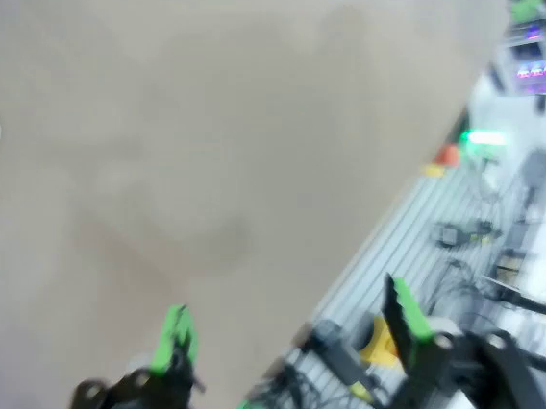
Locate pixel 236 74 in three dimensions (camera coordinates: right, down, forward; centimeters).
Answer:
(-3.1, -11.2, 28.5)

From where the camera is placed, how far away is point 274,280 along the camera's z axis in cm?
32.4

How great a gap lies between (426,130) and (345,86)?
0.137 meters

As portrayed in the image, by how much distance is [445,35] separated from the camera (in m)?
0.409

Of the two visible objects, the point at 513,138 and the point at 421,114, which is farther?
the point at 513,138

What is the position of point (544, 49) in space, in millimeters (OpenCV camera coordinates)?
(1902, -1101, 1726)

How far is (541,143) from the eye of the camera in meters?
0.512

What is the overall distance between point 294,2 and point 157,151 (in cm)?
19.6

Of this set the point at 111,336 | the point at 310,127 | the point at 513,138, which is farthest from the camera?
the point at 513,138

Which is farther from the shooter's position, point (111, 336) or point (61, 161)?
point (111, 336)

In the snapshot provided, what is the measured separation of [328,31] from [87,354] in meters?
0.377

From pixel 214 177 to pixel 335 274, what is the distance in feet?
0.546

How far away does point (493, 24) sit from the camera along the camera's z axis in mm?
478

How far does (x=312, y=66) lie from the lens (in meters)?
0.318

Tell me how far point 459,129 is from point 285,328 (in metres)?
0.520

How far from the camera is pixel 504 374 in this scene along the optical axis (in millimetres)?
74

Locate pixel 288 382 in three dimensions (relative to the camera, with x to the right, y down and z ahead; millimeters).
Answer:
(25, 275, 490)

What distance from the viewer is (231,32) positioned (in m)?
0.277

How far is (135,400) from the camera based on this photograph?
0.281 feet

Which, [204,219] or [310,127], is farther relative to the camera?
[310,127]

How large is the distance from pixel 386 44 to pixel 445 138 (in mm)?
153

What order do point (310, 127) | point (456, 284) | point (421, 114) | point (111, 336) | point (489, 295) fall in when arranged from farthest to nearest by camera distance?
1. point (489, 295)
2. point (456, 284)
3. point (421, 114)
4. point (310, 127)
5. point (111, 336)

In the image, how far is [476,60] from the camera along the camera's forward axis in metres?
0.451
